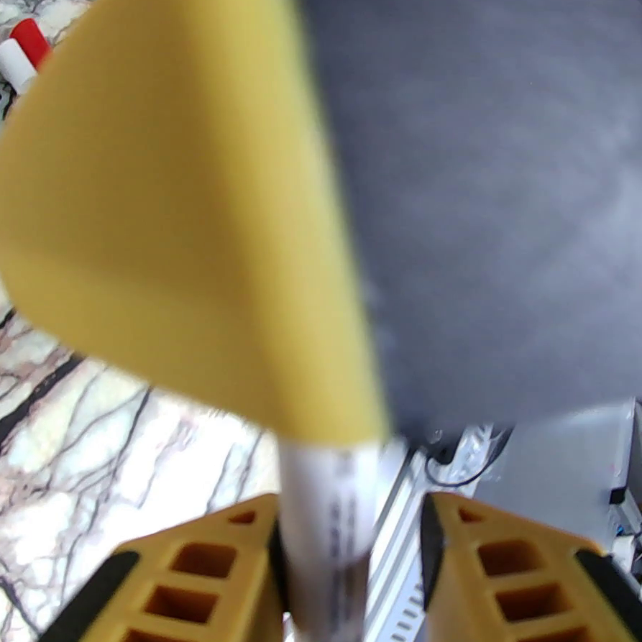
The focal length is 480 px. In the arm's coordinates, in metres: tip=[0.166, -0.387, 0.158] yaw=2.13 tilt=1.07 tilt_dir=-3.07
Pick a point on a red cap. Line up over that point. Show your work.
Red cap: at (28, 34)
Where the gripper would land: (129, 467)
Error right in the picture ~ -0.116 m
Error up in the picture ~ 0.201 m
Picture right, in the arm's axes = (cos(yaw), sin(yaw)) = (cos(2.13), sin(2.13)) = (-0.531, 0.848)
Picture up, in the arm's axes = (-sin(yaw), cos(yaw)) = (-0.848, -0.531)
Move = error right * picture right + error up * picture up = -0.116 * (-0.531, 0.848) + 0.201 * (-0.848, -0.531) = (-0.109, -0.205) m
Goal = tip + move = (0.166, -0.387) + (-0.109, -0.205) = (0.057, -0.592) m
Length of the move = sqrt((-0.109)**2 + (-0.205)**2) = 0.232 m
Lined up already (within 0.02 m)? 0.232 >= 0.02, so no
